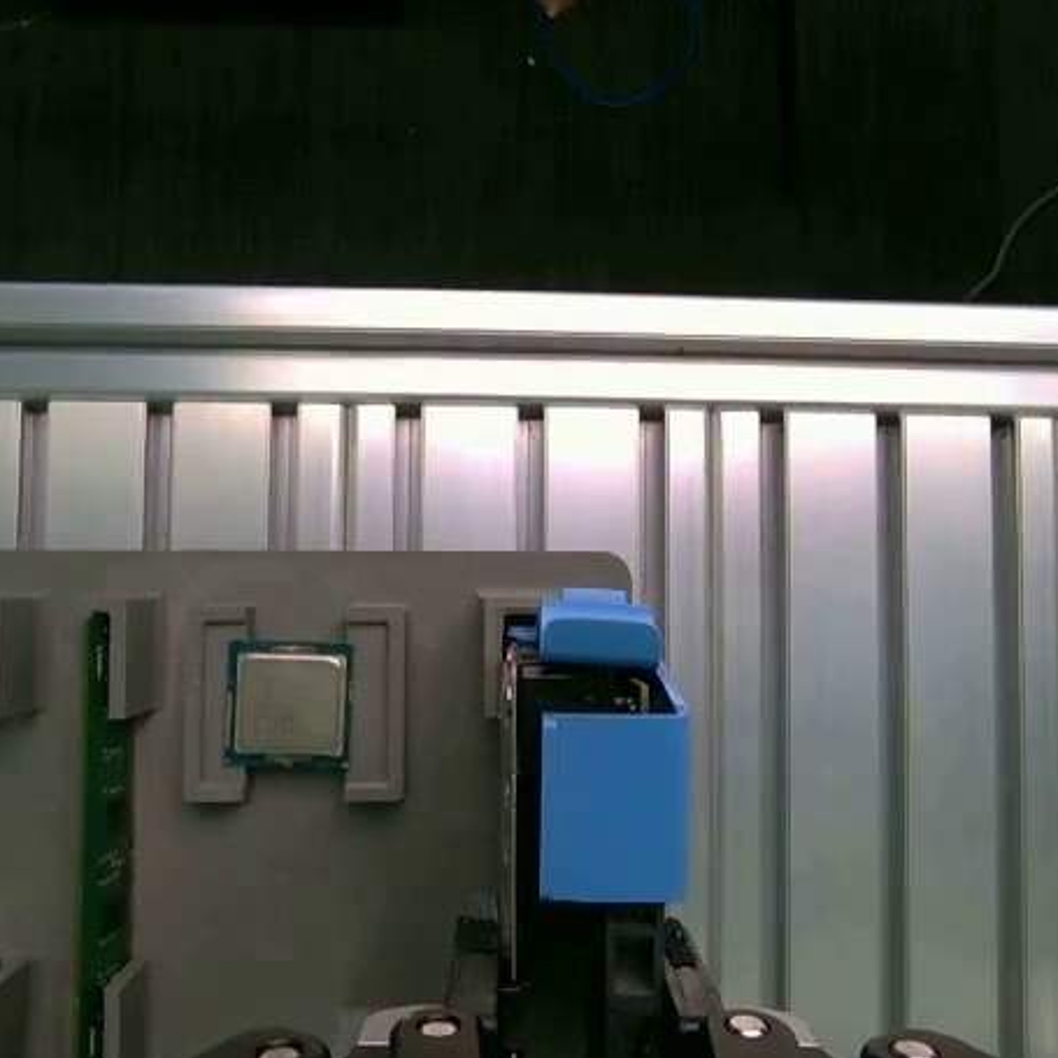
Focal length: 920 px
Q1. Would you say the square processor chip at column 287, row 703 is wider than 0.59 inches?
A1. yes

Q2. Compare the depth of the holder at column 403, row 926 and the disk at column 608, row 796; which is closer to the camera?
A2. the disk

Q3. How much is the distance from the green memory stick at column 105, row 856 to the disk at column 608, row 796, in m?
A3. 0.197 metres

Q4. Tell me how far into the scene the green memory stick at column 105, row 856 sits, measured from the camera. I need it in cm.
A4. 26.4 centimetres

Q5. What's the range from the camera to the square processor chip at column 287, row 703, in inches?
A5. 10.7 inches

